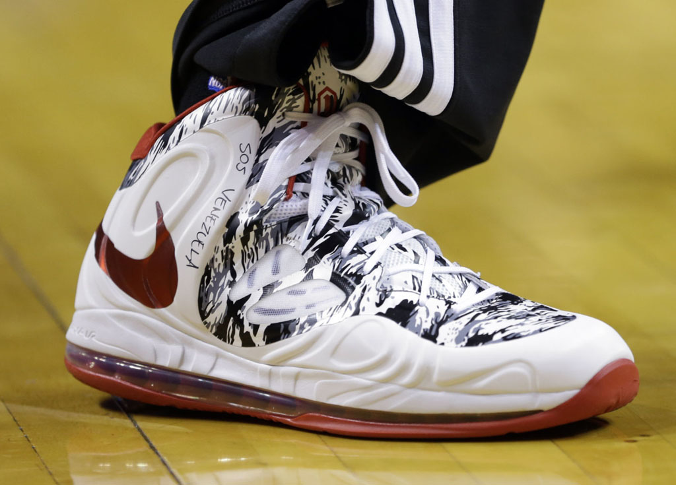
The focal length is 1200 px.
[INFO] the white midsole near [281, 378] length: 29.6 cm.
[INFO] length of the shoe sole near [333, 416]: 31.6 cm.
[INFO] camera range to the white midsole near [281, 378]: 68.8 cm.
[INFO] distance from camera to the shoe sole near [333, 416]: 67.4 cm.
